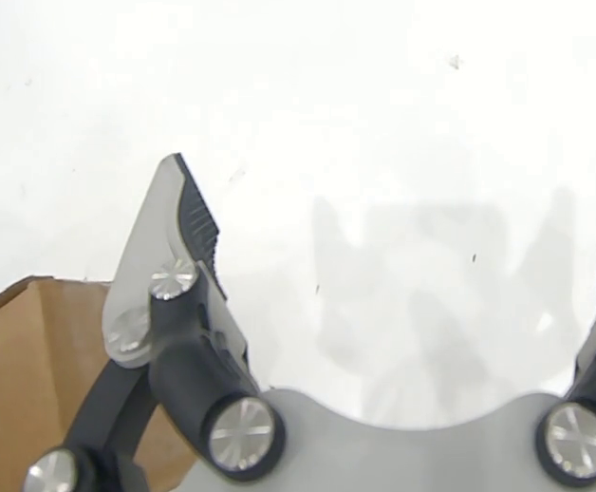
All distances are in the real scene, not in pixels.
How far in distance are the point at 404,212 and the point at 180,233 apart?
5.84 inches

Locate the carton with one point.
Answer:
[10,387]

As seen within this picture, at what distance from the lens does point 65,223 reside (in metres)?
0.291

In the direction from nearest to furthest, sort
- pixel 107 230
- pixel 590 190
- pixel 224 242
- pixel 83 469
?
pixel 83 469 → pixel 590 190 → pixel 224 242 → pixel 107 230

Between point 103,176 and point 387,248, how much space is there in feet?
0.567

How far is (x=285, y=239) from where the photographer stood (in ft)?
0.806

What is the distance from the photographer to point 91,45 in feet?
1.013

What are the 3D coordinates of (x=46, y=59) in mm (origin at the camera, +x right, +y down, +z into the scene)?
(-171, -125, 319)

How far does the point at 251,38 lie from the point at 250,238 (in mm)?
123

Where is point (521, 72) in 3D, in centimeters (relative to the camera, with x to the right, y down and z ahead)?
(12.0, -9.0, 21.4)

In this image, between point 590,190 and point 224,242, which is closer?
point 590,190

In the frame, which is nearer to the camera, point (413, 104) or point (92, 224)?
point (413, 104)

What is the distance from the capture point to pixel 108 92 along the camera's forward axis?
29.7 centimetres

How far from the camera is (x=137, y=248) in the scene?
100mm

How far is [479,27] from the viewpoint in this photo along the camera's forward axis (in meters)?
0.224

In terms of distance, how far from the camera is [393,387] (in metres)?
0.220

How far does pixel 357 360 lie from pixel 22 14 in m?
0.334

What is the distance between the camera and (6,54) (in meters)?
0.332
